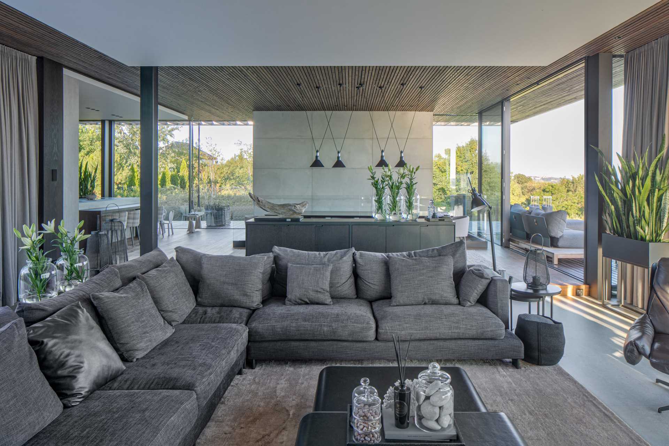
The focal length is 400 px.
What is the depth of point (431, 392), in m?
1.659
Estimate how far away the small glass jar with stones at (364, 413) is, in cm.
163.5
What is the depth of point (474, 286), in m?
3.299
